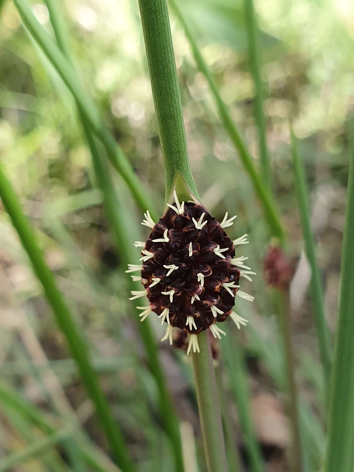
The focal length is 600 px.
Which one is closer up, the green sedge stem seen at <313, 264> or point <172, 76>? point <172, 76>
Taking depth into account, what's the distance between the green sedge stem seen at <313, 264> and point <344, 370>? about 4.8 centimetres
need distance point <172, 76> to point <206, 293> about 3.0 centimetres
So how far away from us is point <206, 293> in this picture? about 8.5 centimetres
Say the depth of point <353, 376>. about 7.7 centimetres
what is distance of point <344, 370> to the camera about 7.7 centimetres
